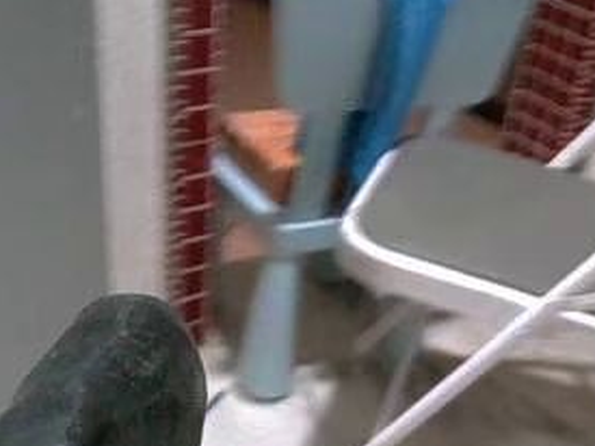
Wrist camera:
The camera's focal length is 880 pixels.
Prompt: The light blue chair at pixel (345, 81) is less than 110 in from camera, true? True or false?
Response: true

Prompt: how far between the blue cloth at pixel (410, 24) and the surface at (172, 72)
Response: 12.3 in

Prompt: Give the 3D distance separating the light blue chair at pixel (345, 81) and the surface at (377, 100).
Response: 1.9 in

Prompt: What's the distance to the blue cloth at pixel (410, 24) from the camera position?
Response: 41.7 in

